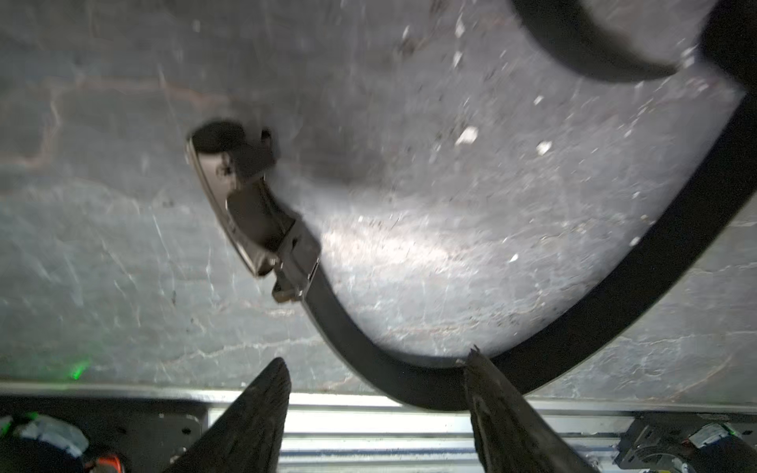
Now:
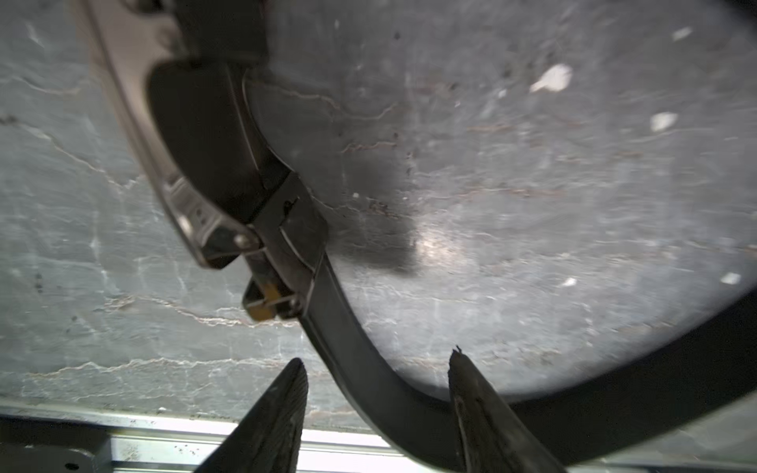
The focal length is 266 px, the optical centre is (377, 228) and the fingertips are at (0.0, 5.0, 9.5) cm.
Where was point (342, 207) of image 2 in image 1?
[353, 227]
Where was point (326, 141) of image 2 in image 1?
[339, 190]
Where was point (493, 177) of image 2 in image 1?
[444, 196]
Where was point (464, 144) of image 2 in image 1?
[421, 179]
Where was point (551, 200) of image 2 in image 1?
[486, 205]
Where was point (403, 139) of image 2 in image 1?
[385, 182]
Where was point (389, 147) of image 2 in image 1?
[376, 188]
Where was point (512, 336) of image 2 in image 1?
[482, 303]
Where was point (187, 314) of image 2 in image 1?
[261, 310]
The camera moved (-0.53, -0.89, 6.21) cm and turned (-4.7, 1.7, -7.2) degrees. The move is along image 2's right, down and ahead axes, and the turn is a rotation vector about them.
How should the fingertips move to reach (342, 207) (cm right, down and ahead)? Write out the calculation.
Same point in image 1: (353, 227)
Lens distortion: small
Without the rotation = (353, 227) rotated by (4.7, -1.7, 7.2) degrees = (347, 202)
Parallax in x = 347 − 342 = 5 px, too small to triangulate
Depth by eye ≈ 10.2 cm
Right of the camera = (x − centre x) × depth ÷ focal length = (342 − 377) × 10.2 ÷ 266 = -1.3 cm
Down from the camera = (y − centre y) × depth ÷ focal length = (207 − 228) × 10.2 ÷ 266 = -0.8 cm
Offset = (right, down, depth) − fingertips = (-1.3, -0.8, 10.2) − (0.0, 5.0, 9.5) = (-1.3, -5.8, 0.7) cm
Between the fingers? no
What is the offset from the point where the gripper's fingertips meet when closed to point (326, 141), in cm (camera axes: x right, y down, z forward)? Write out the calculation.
Same point in image 1: (339, 190)
Lens distortion: small, but non-square pixels can throw off triangulation
Depth by eye ≈ 9.2 cm
Right of the camera ≈ -1.8 cm
Down from the camera ≈ -2.8 cm
Offset = (right, down, depth) − fingertips = (-1.8, -2.8, 9.2) − (0.0, 5.0, 9.5) = (-1.8, -7.8, -0.3) cm
Between the fingers? no
